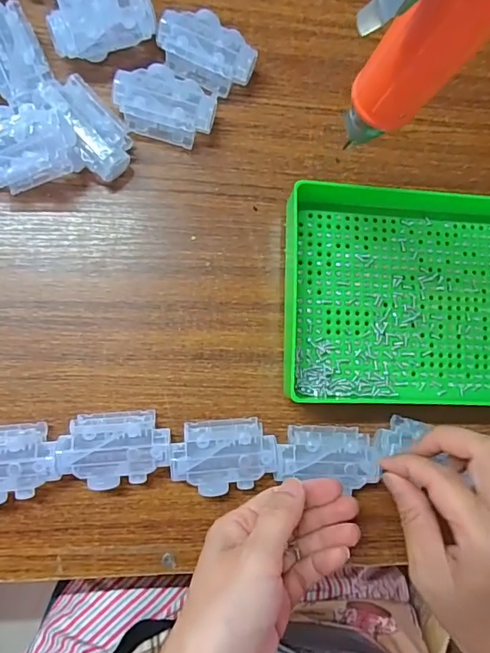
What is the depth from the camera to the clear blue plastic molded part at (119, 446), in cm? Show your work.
Opposite edges: (56, 450), (170, 450)
Real size across the view ≈ 7.4 cm
Apparent size = 170 − 56 = 114 px
Focal length ≈ 480 px
Depth = focal length × real size / apparent size = 480 × 7.4 / 114 = 31.2 cm
